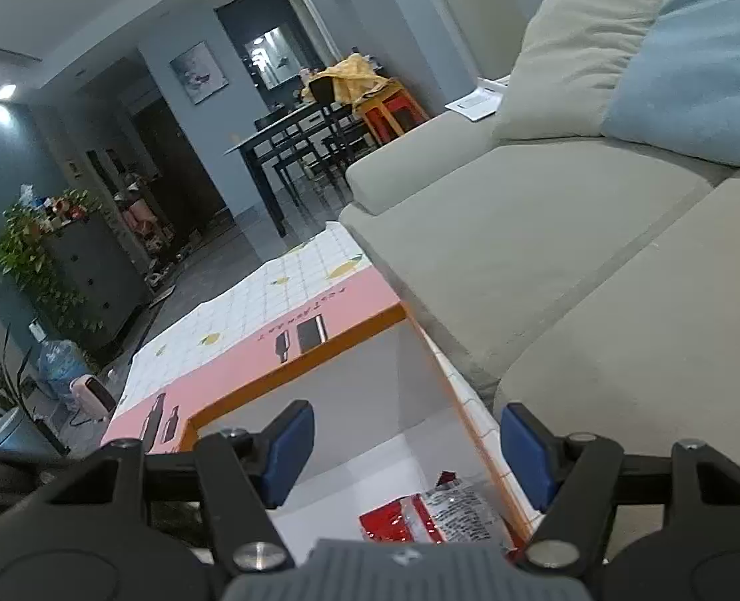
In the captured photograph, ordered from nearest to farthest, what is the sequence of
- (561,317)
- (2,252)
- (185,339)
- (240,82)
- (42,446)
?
(561,317)
(185,339)
(42,446)
(2,252)
(240,82)

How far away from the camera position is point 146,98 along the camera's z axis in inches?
197.84

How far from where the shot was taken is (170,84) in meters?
4.588

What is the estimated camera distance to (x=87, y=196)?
368.2 centimetres

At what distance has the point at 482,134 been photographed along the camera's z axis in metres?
1.151

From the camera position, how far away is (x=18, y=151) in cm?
321.4

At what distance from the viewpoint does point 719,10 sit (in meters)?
0.466

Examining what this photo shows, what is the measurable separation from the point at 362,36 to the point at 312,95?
598 millimetres

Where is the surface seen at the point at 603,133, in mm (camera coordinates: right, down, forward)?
(381, -277, 726)

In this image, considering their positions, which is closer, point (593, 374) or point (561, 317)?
point (593, 374)

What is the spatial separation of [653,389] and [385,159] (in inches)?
40.60

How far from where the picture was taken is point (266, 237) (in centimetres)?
370.9

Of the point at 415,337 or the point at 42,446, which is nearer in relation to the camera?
the point at 415,337

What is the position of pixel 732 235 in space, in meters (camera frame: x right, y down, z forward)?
(0.342, -0.061, 0.380)

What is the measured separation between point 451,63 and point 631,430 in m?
2.569

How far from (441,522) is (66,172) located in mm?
4851

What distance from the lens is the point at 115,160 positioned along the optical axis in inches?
199.38

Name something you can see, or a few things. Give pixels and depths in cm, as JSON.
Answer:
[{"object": "red packet", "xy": [409, 520], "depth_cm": 29.9}, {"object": "dining table", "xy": [286, 123], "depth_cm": 329.4}, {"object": "beige sofa", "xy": [649, 271], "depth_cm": 42.5}]
